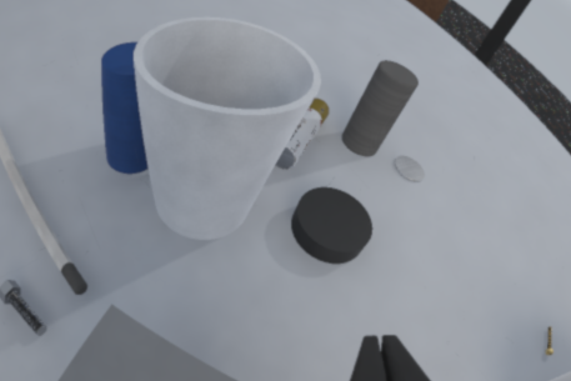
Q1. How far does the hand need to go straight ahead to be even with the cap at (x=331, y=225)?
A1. 10.3 cm

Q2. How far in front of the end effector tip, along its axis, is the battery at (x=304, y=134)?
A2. 14.5 cm

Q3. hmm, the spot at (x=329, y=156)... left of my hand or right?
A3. left

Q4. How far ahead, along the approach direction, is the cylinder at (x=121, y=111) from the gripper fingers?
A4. 6.7 cm

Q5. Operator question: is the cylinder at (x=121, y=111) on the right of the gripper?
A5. no

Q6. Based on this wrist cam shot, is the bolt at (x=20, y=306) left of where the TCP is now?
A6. yes

